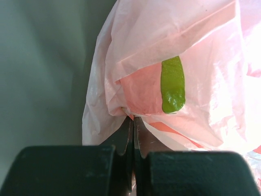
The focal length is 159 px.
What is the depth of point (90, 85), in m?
0.14
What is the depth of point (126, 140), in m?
0.09
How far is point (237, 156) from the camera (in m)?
0.03
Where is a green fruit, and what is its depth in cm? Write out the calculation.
Position in the image: (173, 86)
Edge pixels: (171, 58), (174, 112)
Span in pixels = √((174 - 171)² + (112 - 58)²) = 54 px
Actual span ≈ 5.2 cm
Depth = focal length × actual span / span in pixels = 159 × 5.2 / 54 = 15.3 cm
